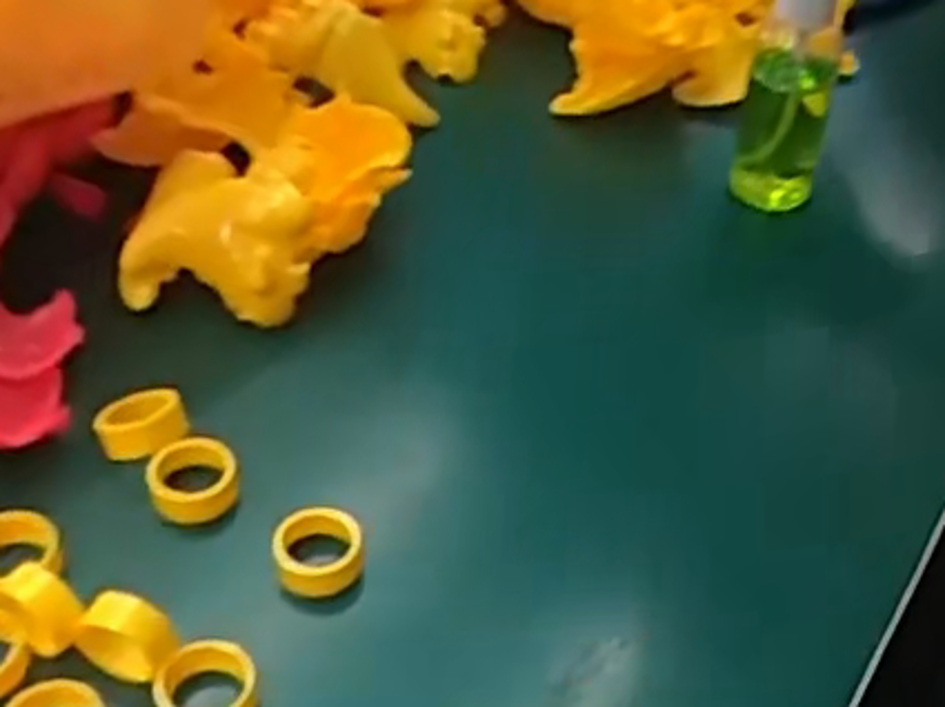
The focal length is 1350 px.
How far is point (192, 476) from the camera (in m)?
0.41
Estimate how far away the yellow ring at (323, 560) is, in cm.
40.5
